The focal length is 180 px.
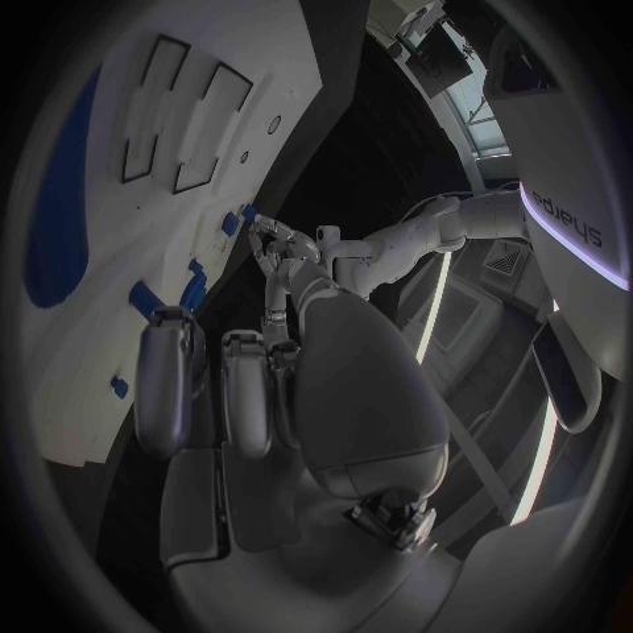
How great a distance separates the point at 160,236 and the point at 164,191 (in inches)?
1.11

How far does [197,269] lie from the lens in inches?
8.09

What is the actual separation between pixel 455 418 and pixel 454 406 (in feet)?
0.462

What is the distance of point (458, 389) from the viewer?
1.714 meters

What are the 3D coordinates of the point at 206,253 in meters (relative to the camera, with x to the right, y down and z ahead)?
(-0.161, -0.074, 0.237)

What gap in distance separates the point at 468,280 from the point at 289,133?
9.375 ft

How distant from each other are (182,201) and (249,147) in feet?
0.280

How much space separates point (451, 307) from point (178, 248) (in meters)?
2.872

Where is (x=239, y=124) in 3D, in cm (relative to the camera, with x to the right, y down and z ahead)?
(-6.6, -13.8, 11.7)

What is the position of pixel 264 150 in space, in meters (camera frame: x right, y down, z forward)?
(-0.061, -0.169, 0.187)

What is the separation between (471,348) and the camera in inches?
67.05

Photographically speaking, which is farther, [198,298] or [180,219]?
[198,298]

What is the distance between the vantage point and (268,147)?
18.8 centimetres

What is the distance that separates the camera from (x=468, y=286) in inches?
75.79

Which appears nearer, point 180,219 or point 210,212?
point 180,219

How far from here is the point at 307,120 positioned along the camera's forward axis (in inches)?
10.40

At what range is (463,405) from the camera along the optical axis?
5.130 ft

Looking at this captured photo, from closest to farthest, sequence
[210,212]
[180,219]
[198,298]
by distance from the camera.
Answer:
[180,219] < [210,212] < [198,298]

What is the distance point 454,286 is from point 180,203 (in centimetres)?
298.0

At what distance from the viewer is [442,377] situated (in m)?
1.954

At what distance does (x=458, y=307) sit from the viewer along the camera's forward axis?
6.564 feet

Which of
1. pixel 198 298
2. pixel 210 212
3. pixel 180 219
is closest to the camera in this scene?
pixel 180 219
